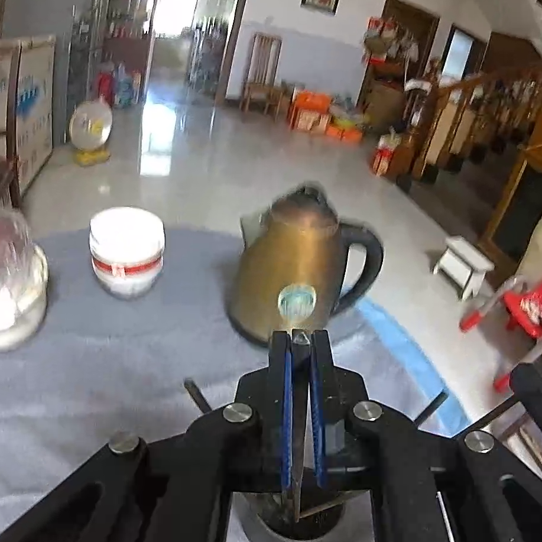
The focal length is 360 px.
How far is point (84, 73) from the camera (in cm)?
258.4
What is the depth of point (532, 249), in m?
1.606
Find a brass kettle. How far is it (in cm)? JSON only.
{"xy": [292, 265], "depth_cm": 45.9}
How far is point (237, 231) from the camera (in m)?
1.944
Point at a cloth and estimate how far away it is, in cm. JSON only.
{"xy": [99, 369], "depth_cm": 41.2}
